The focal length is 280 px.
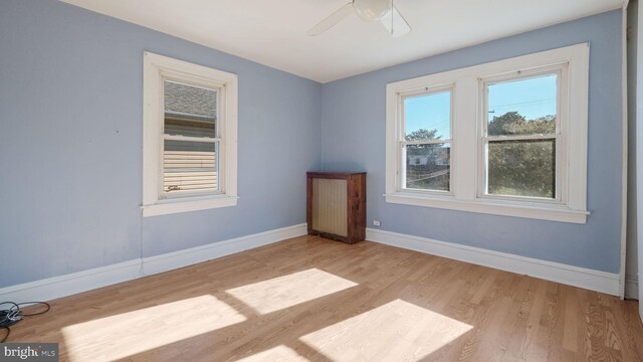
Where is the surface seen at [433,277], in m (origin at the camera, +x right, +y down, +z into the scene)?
(1.12, 0.96, 2.84)

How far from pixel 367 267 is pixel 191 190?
2.18 metres

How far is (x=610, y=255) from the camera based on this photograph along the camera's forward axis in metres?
2.49

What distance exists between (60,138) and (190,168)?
114cm

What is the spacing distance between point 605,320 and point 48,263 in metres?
4.32

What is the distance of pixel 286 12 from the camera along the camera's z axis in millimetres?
2516

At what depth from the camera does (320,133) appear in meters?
4.75

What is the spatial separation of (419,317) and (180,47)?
346cm

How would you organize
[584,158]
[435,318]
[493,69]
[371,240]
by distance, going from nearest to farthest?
1. [435,318]
2. [584,158]
3. [493,69]
4. [371,240]

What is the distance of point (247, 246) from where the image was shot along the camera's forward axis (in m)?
3.71

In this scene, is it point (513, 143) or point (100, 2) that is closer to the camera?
point (100, 2)

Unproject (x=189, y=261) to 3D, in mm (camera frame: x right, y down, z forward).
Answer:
(-1469, 899, 3158)

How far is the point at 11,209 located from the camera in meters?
2.19

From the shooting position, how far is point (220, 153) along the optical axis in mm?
3504

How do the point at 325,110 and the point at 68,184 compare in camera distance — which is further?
the point at 325,110

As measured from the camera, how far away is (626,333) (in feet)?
6.18

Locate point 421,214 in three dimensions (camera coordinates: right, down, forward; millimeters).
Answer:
(1289, 434, 3662)

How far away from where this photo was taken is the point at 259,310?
218cm

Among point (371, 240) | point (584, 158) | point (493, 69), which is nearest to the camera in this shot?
point (584, 158)

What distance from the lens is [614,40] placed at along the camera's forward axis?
2.43 metres

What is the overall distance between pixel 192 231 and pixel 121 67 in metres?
1.77

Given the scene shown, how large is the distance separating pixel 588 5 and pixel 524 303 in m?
2.53

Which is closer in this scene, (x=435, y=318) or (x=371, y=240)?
(x=435, y=318)
